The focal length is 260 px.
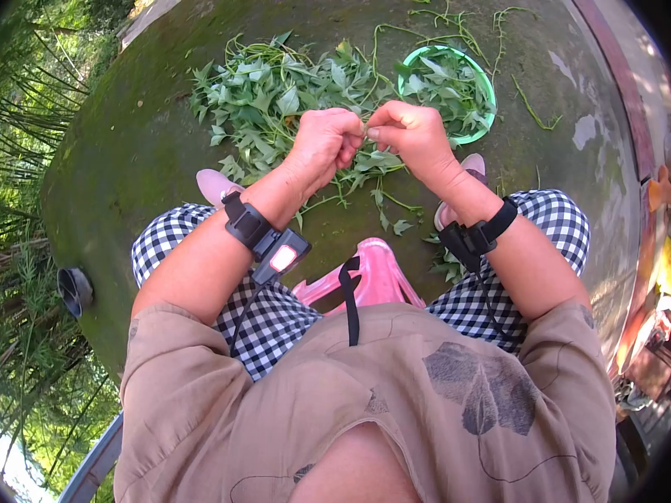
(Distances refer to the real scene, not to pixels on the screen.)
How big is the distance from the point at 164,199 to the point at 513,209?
3.185 ft

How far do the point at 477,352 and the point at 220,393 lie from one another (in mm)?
248

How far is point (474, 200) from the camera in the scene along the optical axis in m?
0.25

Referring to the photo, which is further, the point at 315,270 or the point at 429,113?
the point at 315,270

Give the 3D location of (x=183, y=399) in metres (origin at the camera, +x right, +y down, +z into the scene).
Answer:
(-0.111, 0.111, 0.145)

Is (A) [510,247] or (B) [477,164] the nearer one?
(A) [510,247]

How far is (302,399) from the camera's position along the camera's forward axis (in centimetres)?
18.9

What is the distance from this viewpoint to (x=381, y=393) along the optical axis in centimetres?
21.1

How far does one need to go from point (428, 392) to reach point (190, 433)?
0.18 metres

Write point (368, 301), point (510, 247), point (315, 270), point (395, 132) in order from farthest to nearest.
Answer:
point (315, 270)
point (368, 301)
point (395, 132)
point (510, 247)

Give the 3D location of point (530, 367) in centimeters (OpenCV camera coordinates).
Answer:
(19.4, 11.2, 18.1)

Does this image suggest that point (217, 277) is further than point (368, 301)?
No

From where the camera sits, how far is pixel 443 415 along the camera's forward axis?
0.528ft

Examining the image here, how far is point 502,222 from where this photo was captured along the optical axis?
0.789ft

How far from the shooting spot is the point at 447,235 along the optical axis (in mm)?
313

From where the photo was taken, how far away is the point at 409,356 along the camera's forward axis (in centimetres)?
21.0

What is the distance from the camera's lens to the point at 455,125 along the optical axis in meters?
0.58

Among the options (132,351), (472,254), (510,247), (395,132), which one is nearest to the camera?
(132,351)

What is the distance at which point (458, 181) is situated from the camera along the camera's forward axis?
0.830 feet

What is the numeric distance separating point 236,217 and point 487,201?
0.27m

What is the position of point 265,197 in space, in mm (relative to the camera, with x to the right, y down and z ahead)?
(-73, -56, 257)

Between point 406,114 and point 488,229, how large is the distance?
0.512 feet

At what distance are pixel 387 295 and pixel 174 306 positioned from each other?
16.25 inches
